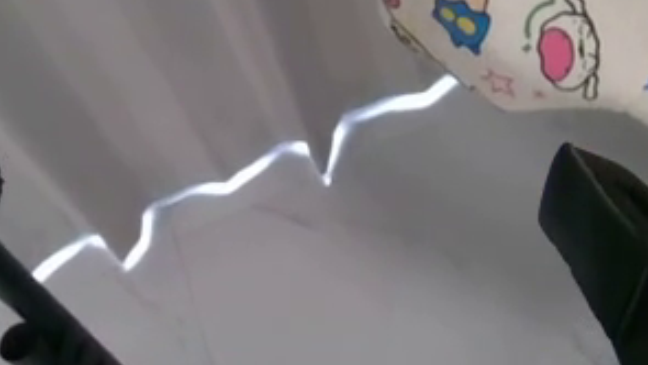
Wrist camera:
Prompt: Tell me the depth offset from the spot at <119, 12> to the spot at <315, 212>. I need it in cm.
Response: 27.4 cm

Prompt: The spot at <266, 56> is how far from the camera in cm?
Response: 117.6 cm

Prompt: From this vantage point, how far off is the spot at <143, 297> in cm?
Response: 127.0 cm

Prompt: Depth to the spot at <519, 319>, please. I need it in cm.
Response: 112.4 cm

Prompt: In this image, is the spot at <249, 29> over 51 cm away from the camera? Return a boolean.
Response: True

